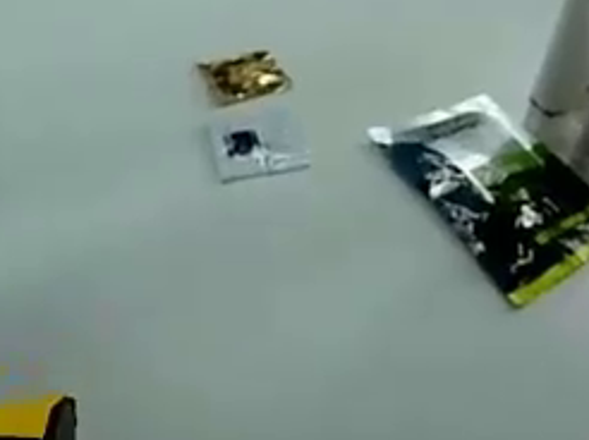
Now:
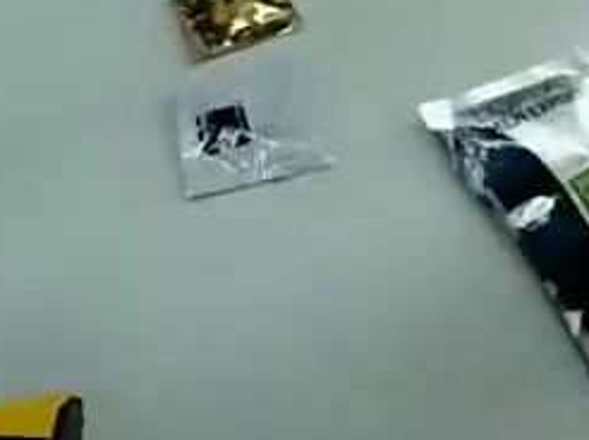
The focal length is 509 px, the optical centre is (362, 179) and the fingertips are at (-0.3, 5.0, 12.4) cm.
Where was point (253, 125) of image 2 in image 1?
[262, 142]
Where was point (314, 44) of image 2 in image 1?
[301, 97]
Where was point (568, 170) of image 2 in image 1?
[471, 167]
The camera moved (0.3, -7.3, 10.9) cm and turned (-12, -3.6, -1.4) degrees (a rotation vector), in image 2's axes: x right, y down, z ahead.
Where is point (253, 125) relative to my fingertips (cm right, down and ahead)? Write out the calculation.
Same point in image 1: (262, 142)
Lens distortion: small
Without the rotation = (262, 142) rotated by (12, 3.6, 1.4) degrees = (294, 30)
Parallax in y = 30 - 125 = -95 px
Pixels from centre = 30 - 179 = -149 px
Depth = (focal length · move down - pixels from centre · move ahead) / parallax = (509 · (-7.3) - (-149) · 10.9) / (-95) = (-3715.7 - (-1624.1)) / (-95) = -2091.6 / (-95) = 22.0 cm
Right of the camera = (x - centre x) · depth / focal length = (253 - 362) · 22.0 / 509 = -4.7 cm
Down from the camera = (y - centre y) · depth / focal length = (125 - 179) · 22.0 / 509 = -2.3 cm
From the fingertips = (right, down, depth) - fingertips = (-4.7, -2.3, 22.0) - (-0.3, 5.0, 12.4) = (-4.4, -7.3, 9.6) cm
Between the fingers? no
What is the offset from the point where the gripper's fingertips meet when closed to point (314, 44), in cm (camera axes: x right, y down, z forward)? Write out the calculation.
Same point in image 1: (301, 97)
Lens distortion: small
Without the rotation = (301, 97) rotated by (12, 3.6, 1.4) degrees = (334, -18)
Parallax in y = -18 - 44 = -62 px
Pixels from centre = -18 - 179 = -197 px
Depth = (focal length · move down - pixels from centre · move ahead) / parallax = (509 · (-7.3) - (-197) · 10.9) / (-62) = (-3715.7 - (-2147.3)) / (-62) = -1568.4 / (-62) = 25.3 cm
Right of the camera ≈ -2.4 cm
Down from the camera ≈ -6.9 cm
From the fingertips = (right, down, depth) - fingertips = (-2.4, -6.9, 25.3) - (-0.3, 5.0, 12.4) = (-2.1, -11.9, 12.9) cm
Between the fingers? no
